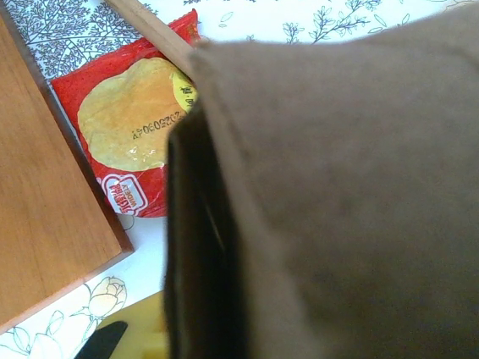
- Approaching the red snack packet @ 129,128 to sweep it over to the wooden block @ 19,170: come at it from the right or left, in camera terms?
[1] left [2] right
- 2
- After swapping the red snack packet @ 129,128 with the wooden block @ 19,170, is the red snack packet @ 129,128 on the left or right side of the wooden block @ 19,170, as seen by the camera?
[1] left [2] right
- 1
